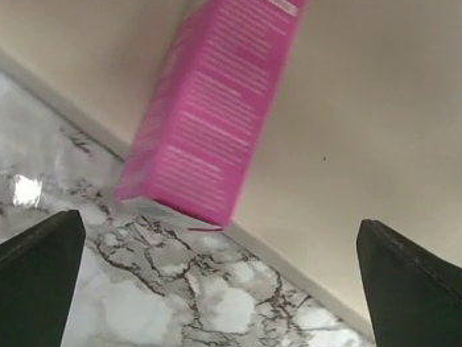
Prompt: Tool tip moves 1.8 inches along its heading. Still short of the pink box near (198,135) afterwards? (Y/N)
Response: N

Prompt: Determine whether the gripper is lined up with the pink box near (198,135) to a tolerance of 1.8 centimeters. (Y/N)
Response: Y

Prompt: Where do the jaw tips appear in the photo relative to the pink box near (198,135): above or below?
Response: below

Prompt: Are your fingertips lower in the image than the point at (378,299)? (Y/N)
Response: N

